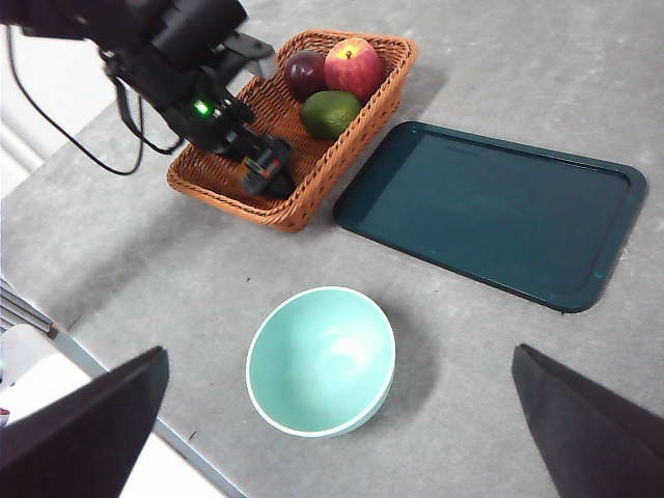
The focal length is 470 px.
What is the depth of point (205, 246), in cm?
53.9
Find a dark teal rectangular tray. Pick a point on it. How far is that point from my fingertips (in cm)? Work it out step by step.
Where the fingertips would meet: pixel (344, 359), depth ≈ 12.3 cm
Dark teal rectangular tray: pixel (489, 212), depth ≈ 45.2 cm
Ahead = object depth - fingertip depth = 45.2 - 12.3 = 32.9 cm
Right of the fingertips ≈ 14.2 cm
Down from the fingertips ≈ -6.4 cm
Total distance = √(ahead² + right² + down²) = √(32.9² + 14.2² + (-6.4)²) = 36.4 cm
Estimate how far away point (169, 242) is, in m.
0.56
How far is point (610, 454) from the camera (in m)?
0.08
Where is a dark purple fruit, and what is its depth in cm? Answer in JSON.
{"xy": [306, 74], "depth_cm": 56.5}
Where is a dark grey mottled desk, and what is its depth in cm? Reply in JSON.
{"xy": [497, 62], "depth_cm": 57.8}
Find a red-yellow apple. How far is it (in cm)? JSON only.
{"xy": [352, 64], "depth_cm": 53.2}
